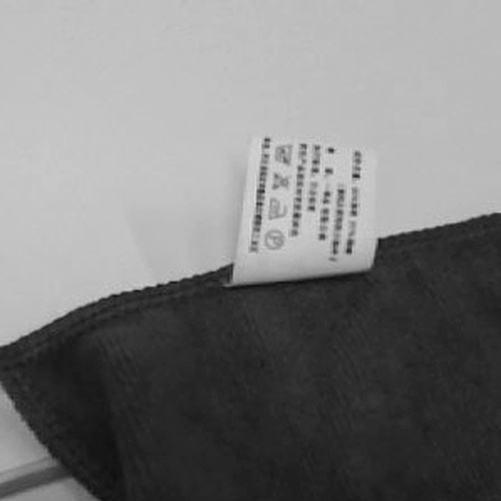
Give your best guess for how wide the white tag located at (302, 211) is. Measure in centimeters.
approximately 2.6 cm
